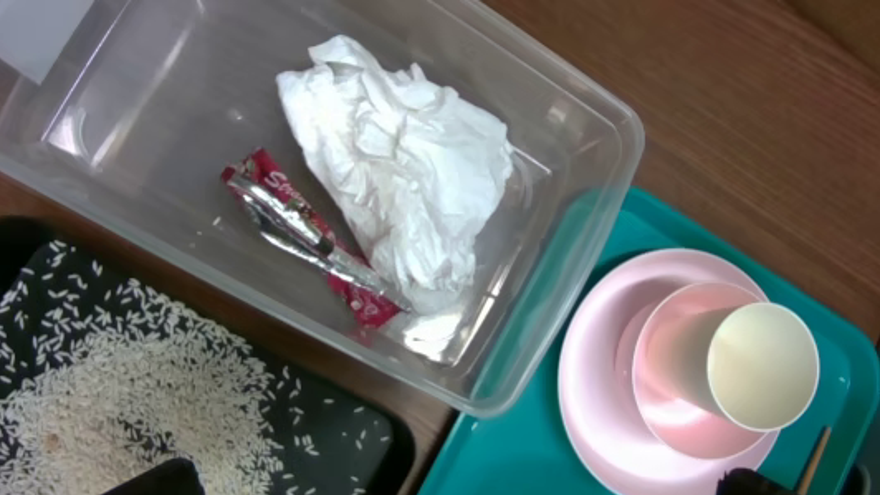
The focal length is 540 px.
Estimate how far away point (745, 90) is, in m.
0.422
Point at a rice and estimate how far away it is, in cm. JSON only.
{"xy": [113, 414], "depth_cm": 32.6}
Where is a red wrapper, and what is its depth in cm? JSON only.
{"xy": [303, 232], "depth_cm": 30.2}
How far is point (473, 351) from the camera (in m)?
0.374
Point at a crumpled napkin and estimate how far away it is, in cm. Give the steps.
Location: (402, 166)
Edge pixels: (311, 67), (477, 234)
Span in the image = sqrt((477 - 311)**2 + (234 - 67)**2) = 235 px
True span ~ 14.0 cm
Distance = focal length * true span / span in the image = 540 * 14.0 / 235 = 32.2 cm
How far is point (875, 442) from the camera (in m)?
0.414
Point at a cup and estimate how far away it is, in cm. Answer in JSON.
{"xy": [758, 365], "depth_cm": 32.9}
